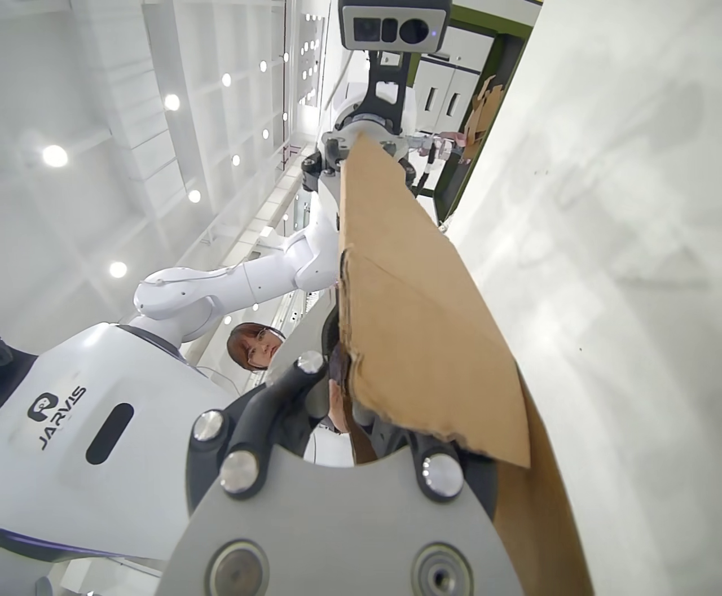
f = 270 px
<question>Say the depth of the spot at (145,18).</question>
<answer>316.7 cm</answer>
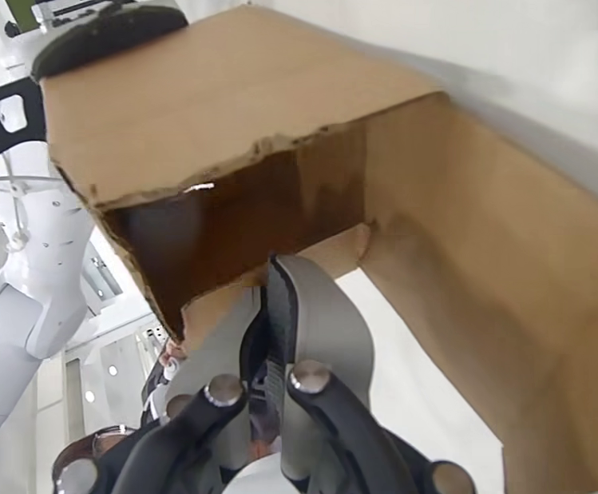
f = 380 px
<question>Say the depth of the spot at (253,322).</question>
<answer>10.6 cm</answer>
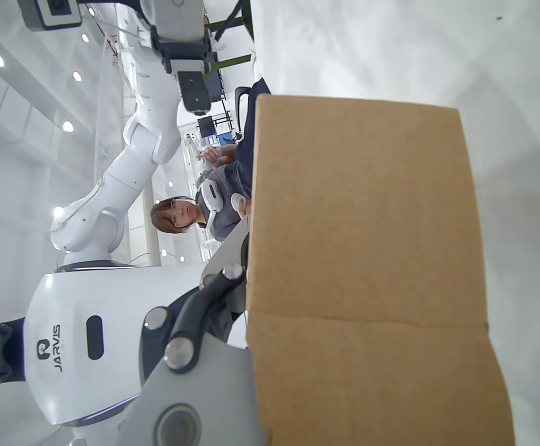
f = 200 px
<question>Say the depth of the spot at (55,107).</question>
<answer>354.9 cm</answer>
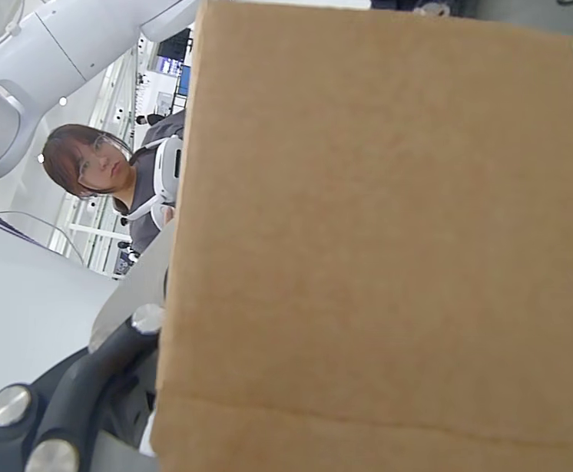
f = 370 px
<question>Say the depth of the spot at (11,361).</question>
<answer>26.7 cm</answer>
